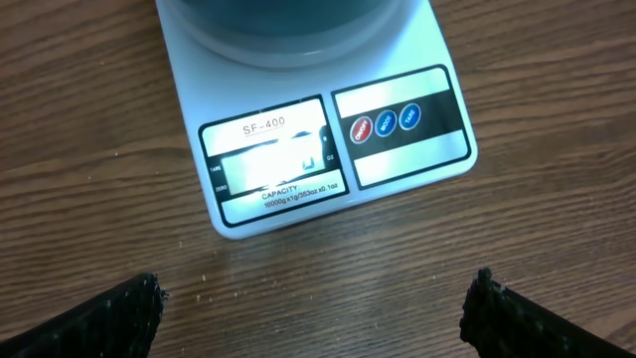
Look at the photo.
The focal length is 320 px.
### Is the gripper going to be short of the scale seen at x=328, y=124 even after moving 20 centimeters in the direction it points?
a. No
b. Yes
a

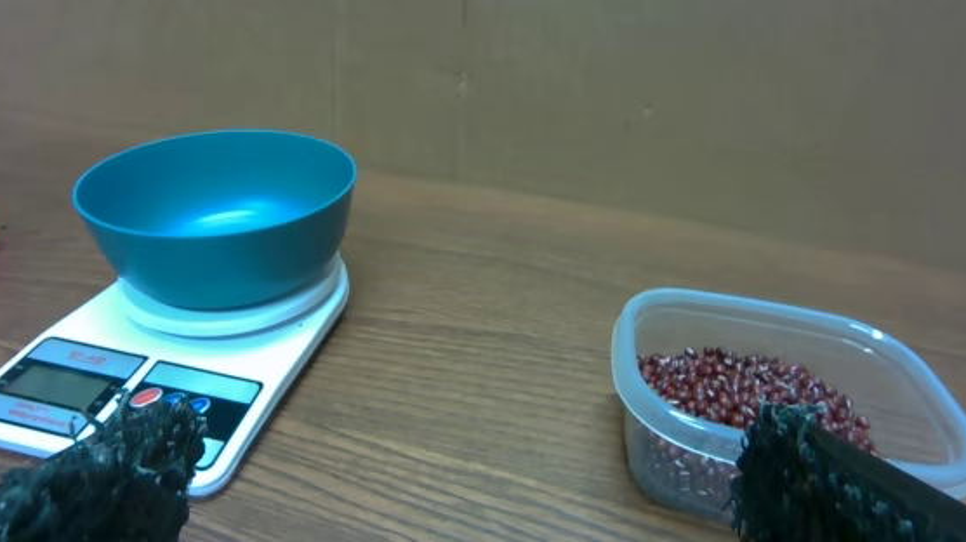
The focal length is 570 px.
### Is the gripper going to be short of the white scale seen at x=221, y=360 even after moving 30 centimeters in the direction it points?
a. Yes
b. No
b

